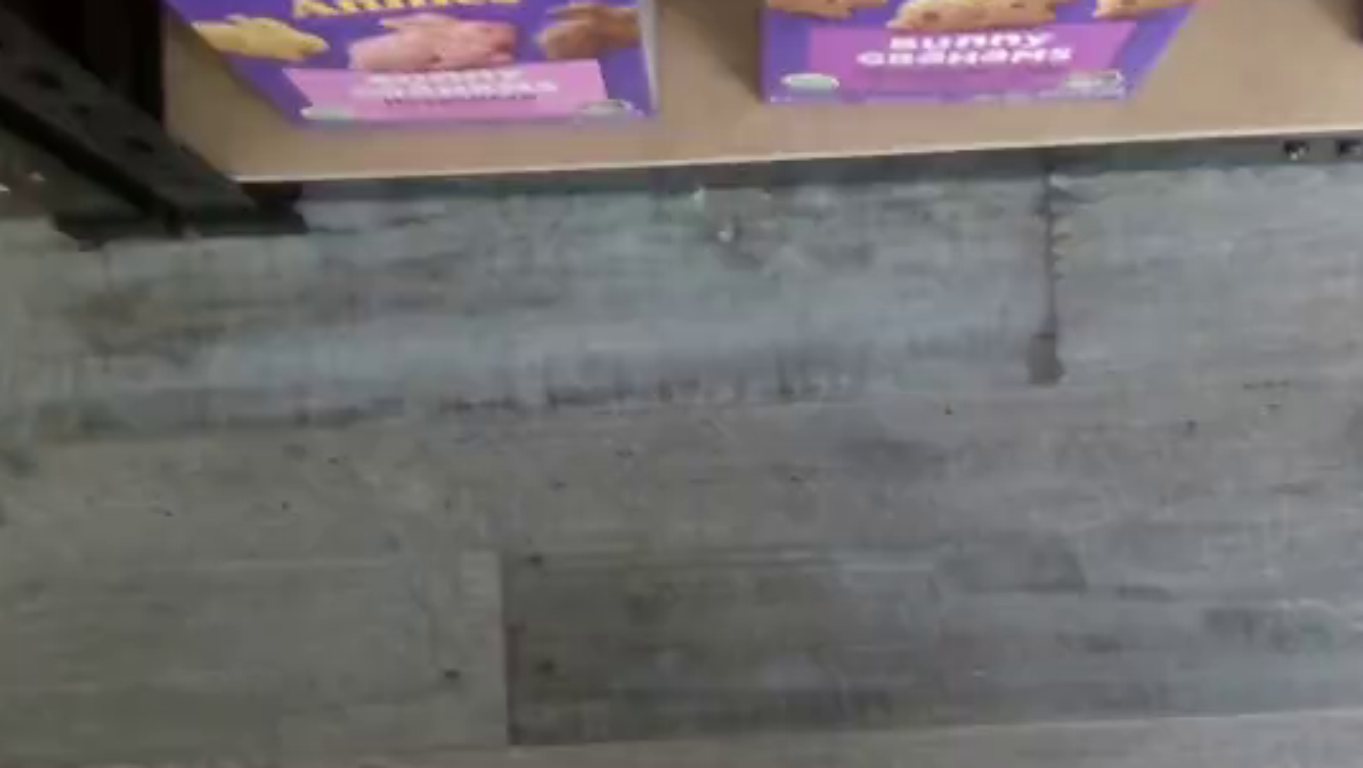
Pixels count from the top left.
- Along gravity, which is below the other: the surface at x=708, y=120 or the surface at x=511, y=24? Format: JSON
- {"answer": "surface at x=708, y=120"}
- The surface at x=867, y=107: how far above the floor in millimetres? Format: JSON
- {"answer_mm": 73}
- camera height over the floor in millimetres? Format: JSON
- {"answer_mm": 653}
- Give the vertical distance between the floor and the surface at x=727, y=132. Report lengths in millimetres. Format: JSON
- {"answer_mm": 69}
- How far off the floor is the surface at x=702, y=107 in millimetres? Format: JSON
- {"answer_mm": 70}
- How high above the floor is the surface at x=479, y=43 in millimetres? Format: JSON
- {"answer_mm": 177}
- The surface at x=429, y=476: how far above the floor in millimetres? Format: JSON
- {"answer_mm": 0}
